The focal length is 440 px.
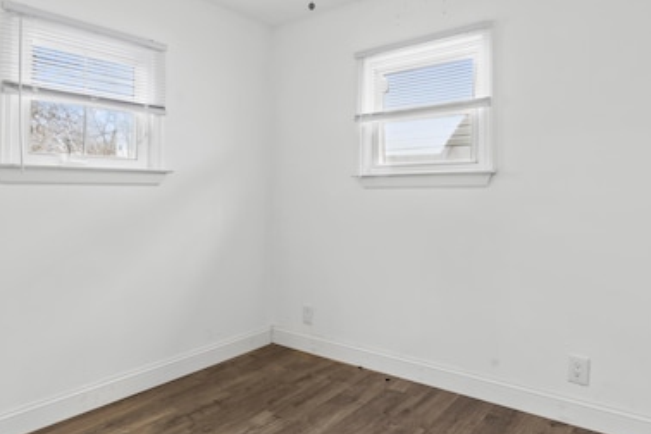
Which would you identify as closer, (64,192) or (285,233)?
(64,192)

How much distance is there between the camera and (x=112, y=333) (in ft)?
8.34

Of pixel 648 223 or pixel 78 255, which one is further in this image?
pixel 78 255

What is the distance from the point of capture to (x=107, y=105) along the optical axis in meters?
2.50

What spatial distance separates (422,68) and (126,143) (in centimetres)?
188

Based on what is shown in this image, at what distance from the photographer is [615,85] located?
83.1 inches

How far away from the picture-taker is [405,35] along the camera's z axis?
2787 millimetres

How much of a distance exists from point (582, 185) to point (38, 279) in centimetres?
278

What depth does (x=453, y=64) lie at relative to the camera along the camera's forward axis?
2661 mm

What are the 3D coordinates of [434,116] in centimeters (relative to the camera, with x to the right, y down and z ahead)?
(68, -62, 272)

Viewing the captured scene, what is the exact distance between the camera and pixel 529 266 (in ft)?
7.75

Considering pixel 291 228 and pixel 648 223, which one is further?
pixel 291 228

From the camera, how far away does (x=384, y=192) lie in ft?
9.56

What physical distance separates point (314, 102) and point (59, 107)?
1.63 m

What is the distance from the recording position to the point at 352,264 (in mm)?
3086

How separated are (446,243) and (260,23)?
7.19 ft

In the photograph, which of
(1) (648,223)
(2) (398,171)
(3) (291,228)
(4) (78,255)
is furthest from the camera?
(3) (291,228)

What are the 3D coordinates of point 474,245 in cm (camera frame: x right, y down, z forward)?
(86, 16, 255)

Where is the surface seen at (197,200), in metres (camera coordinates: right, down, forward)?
(-0.86, -0.11, 2.99)

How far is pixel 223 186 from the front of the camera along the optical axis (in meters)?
3.16

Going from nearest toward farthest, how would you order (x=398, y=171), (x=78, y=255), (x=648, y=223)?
(x=648, y=223) → (x=78, y=255) → (x=398, y=171)

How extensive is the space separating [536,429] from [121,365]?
7.48 ft

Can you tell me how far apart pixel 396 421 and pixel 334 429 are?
13.2 inches
